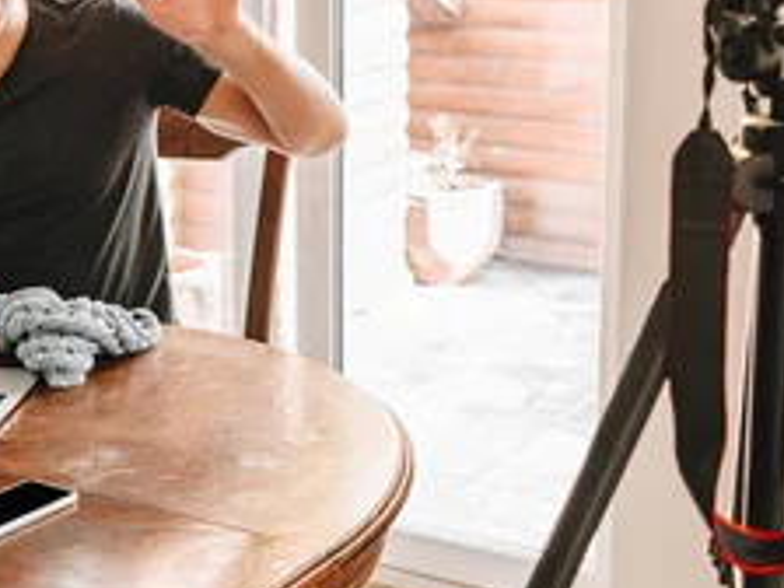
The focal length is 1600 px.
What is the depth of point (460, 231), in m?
2.715
